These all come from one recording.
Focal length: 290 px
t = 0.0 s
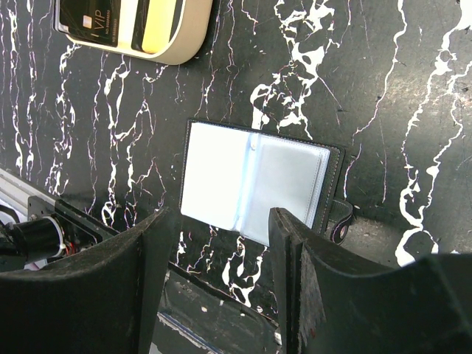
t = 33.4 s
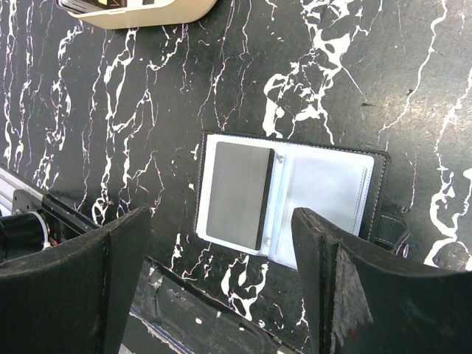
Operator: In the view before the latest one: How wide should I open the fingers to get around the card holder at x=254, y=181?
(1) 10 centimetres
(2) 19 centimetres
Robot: 1
